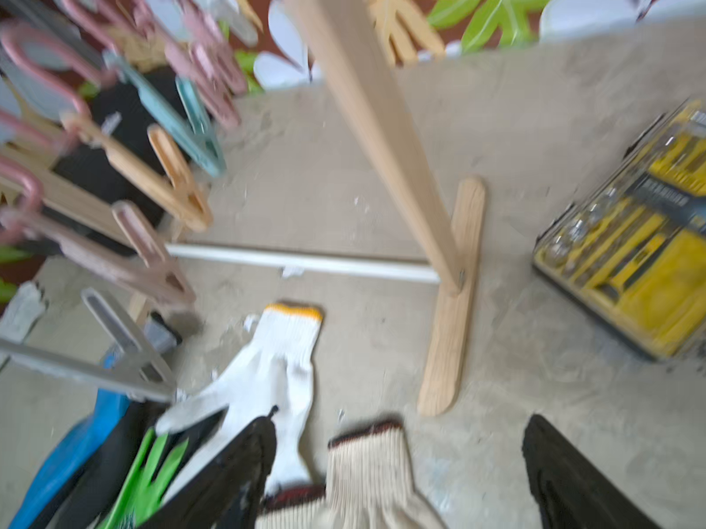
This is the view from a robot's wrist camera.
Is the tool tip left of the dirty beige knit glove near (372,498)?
Nope.
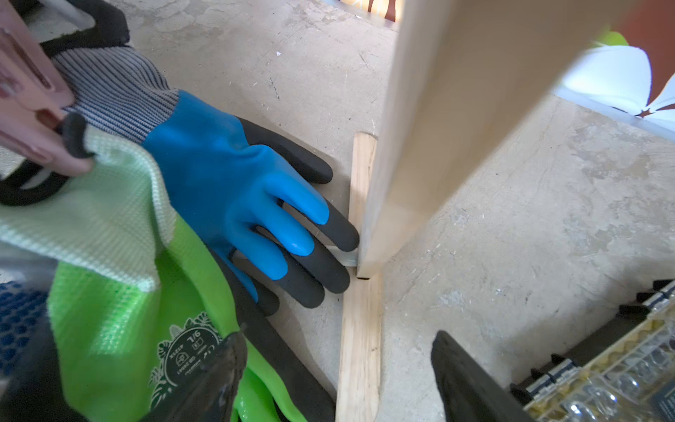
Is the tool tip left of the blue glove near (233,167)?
Nope.
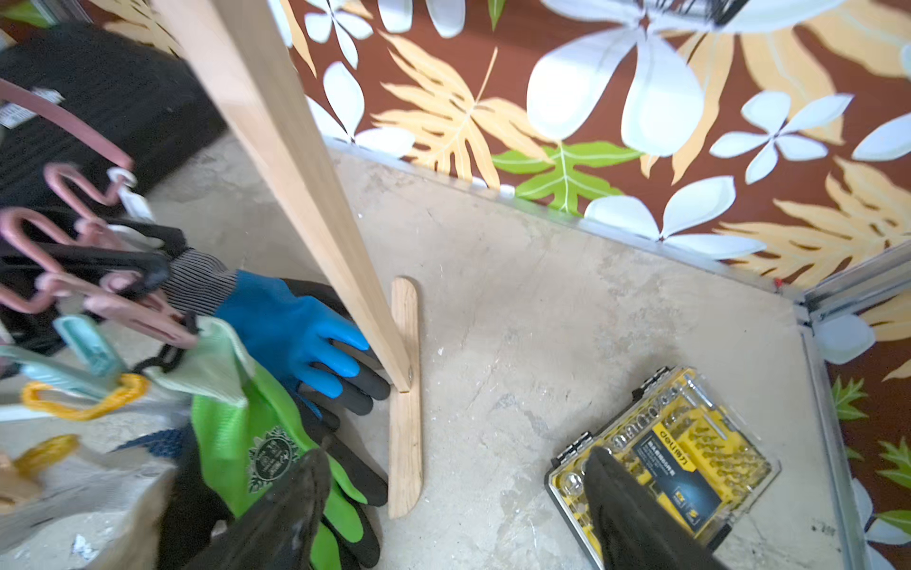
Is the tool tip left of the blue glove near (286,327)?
Nope.
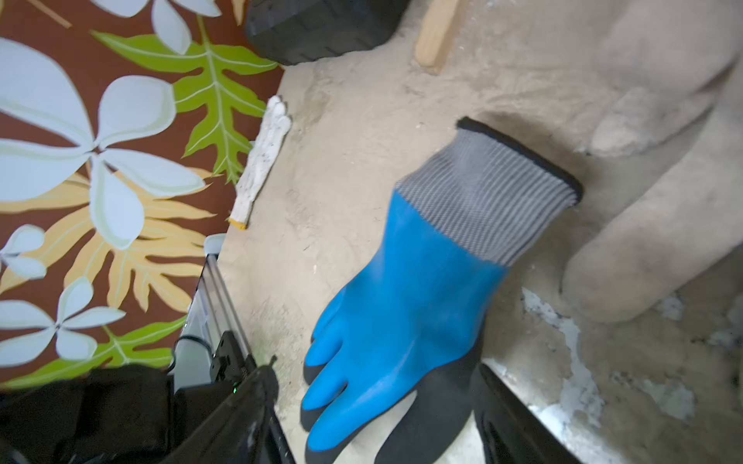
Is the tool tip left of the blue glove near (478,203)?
Yep.
